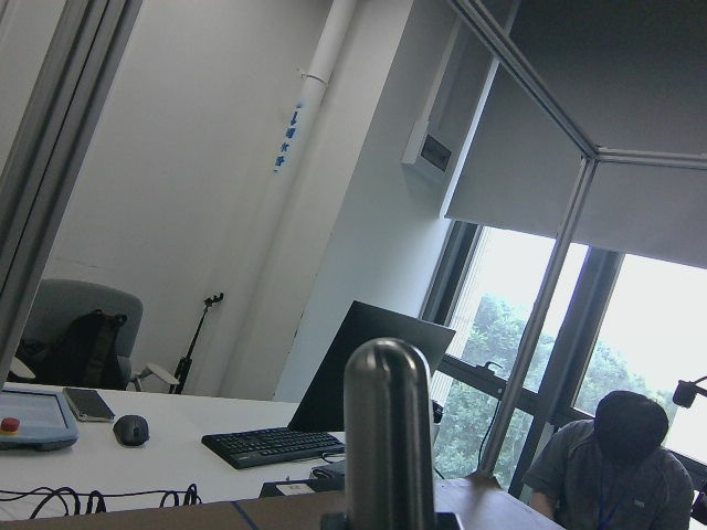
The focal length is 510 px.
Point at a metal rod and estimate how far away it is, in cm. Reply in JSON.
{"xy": [528, 341], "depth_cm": 136.8}
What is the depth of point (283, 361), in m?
2.50
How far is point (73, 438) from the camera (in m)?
1.00
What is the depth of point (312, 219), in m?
2.60
